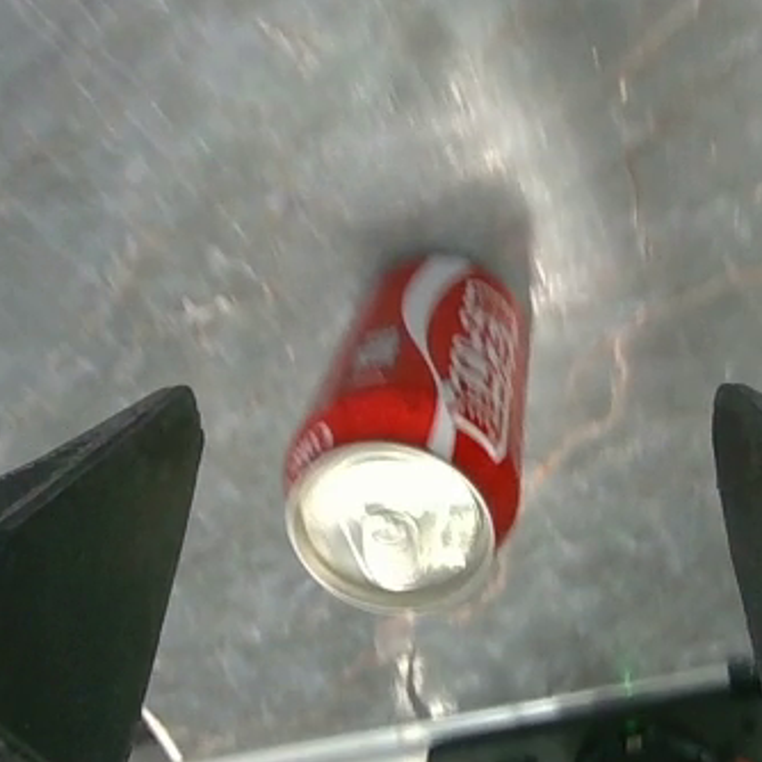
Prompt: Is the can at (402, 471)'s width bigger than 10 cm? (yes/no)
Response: No.

